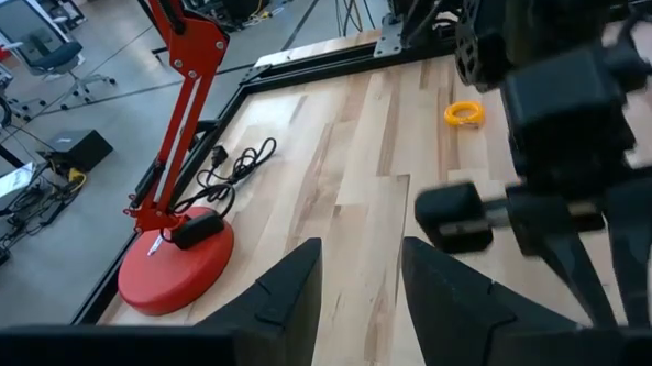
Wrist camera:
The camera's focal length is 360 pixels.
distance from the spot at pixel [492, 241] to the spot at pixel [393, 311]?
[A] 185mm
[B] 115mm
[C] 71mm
[B] 115mm
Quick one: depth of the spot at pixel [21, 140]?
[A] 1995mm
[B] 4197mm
[B] 4197mm
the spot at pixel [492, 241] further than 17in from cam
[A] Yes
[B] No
[B] No
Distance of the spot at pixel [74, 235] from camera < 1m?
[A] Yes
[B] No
[B] No
